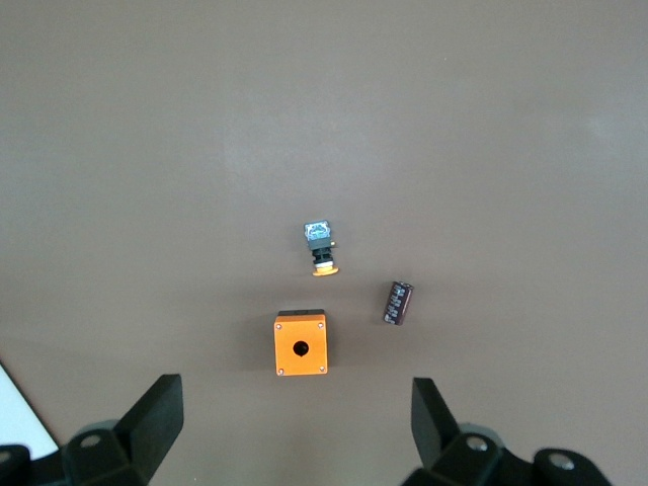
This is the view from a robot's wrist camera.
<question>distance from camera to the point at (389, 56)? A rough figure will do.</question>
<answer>57 cm.</answer>
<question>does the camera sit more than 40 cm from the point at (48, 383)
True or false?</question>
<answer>True.</answer>
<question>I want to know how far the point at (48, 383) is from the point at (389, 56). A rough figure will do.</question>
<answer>73 cm.</answer>
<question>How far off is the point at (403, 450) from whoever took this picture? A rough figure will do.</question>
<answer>64 cm.</answer>
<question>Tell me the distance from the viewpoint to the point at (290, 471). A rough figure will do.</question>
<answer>64 cm.</answer>
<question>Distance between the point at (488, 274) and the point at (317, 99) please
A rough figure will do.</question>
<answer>37 cm.</answer>
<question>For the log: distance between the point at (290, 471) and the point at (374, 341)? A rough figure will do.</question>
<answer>26 cm.</answer>
